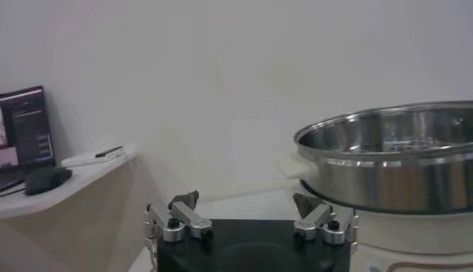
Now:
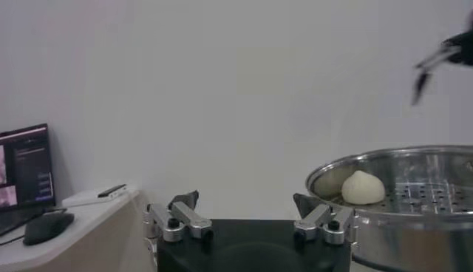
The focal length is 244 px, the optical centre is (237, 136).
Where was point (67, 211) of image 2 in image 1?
[66, 168]
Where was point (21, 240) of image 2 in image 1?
[22, 192]
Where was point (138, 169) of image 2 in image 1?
[135, 132]
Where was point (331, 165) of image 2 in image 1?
[321, 124]
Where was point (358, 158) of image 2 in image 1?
[349, 117]
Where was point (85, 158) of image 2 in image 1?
[82, 121]
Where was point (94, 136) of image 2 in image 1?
[91, 99]
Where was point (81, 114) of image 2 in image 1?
[77, 77]
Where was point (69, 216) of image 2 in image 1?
[68, 171]
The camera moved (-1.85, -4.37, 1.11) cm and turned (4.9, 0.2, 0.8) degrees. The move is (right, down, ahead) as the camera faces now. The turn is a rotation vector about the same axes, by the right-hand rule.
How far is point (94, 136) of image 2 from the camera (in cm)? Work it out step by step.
Same point in image 1: (91, 99)
Lens distortion: small
With the camera's turn undone = (91, 99) rotated by (-4.9, -0.2, -0.8) degrees = (91, 122)
Shift in y = 122 - 136 = -14 px
Pixels from centre = 122 - 136 = -14 px
Depth = (focal length * move down - pixels from centre * move ahead) / shift = (244 * (-4.37) - (-14) * 1.11) / (-14) = (-1066.28 - (-15.54)) / (-14) = -1050.74 / (-14) = 75.1 cm
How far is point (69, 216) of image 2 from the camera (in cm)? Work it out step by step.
Same point in image 1: (68, 171)
Lens distortion: small
With the camera's turn undone = (68, 171) rotated by (-4.9, -0.2, -0.8) degrees = (65, 195)
Shift in y = 195 - 216 = -21 px
Pixels from centre = 195 - 136 = 59 px
Depth = (focal length * move down - pixels from centre * move ahead) / shift = (244 * (-4.37) - 59 * 1.11) / (-21) = (-1066.28 - 65.49) / (-21) = -1131.77 / (-21) = 53.9 cm
